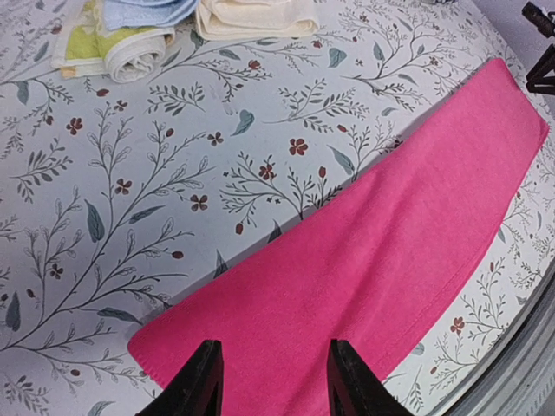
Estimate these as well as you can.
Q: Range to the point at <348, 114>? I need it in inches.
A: It's roughly 10.4 in from the lens.
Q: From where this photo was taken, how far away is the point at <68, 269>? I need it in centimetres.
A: Approximately 18.4 cm.
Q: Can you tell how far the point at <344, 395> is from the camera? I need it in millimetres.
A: 72 mm, roughly.
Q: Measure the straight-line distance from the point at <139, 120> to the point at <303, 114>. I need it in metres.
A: Close to 0.142 m.
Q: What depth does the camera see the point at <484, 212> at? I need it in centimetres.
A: 26.7 cm from the camera.
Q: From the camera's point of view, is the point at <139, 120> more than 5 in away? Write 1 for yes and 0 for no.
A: 1
